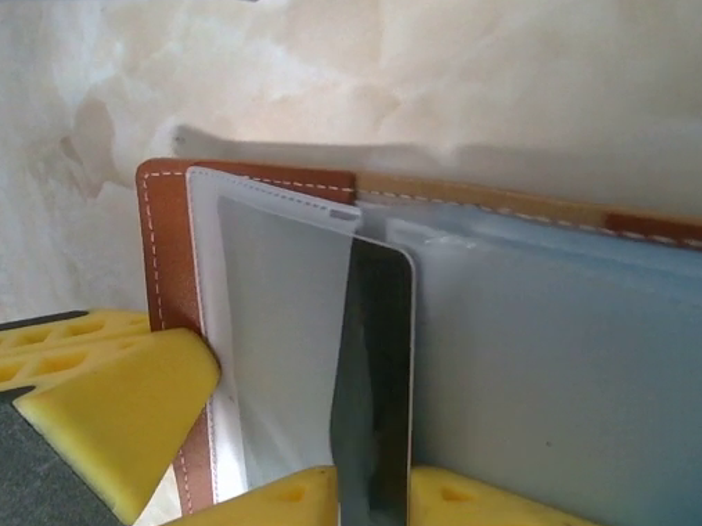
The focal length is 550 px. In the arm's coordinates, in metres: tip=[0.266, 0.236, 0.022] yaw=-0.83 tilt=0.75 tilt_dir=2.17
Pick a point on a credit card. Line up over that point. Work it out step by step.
Credit card: at (374, 364)
Going straight down, the gripper lands at: (391, 479)
Offset right in the picture ≈ -0.005 m
Offset up in the picture ≈ 0.021 m
Picture right, in the arm's axes = (cos(yaw), sin(yaw)) = (cos(-0.83), sin(-0.83)) = (0.675, -0.738)
Picture up, in the arm's axes = (-sin(yaw), cos(yaw)) = (0.738, 0.675)
Move = offset right × picture right + offset up × picture up = -0.005 × (0.675, -0.738) + 0.021 × (0.738, 0.675) = (0.012, 0.018) m
Target = tip + move = (0.266, 0.236) + (0.012, 0.018) = (0.278, 0.254) m
Distance to move = √(0.012² + 0.018²) = 0.022 m
Lined up before moving (within 0.02 m)? 0.022 ≥ 0.02, so no
